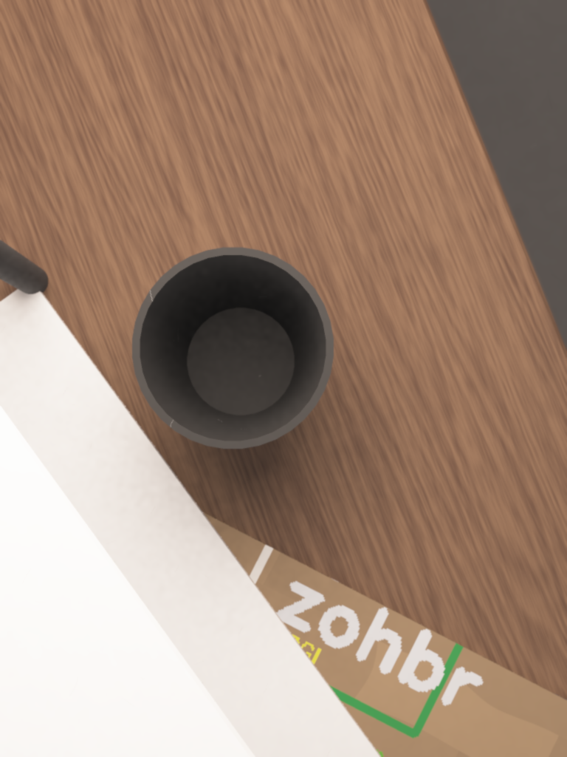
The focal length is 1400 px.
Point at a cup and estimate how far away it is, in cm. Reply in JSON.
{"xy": [232, 347], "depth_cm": 62.8}
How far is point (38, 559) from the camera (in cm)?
32.0
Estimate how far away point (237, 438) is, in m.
0.543
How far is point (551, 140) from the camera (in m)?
1.488
